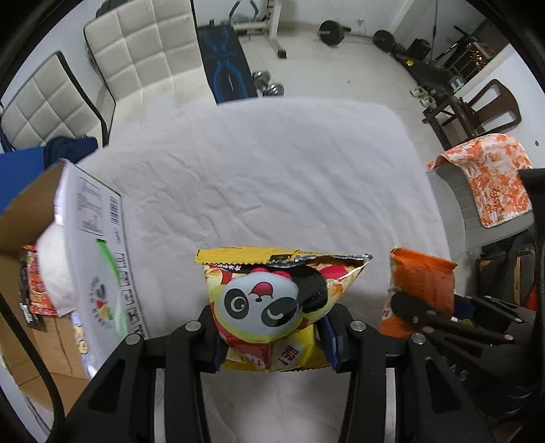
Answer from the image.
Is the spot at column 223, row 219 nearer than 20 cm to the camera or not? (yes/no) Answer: No.
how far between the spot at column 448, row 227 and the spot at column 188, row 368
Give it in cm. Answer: 95.0 cm.
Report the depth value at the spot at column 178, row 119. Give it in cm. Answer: 24.3 cm.
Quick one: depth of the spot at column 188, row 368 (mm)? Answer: 54 mm.
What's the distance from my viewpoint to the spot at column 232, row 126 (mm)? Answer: 251 mm.
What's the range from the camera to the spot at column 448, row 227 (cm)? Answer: 63.7 cm.
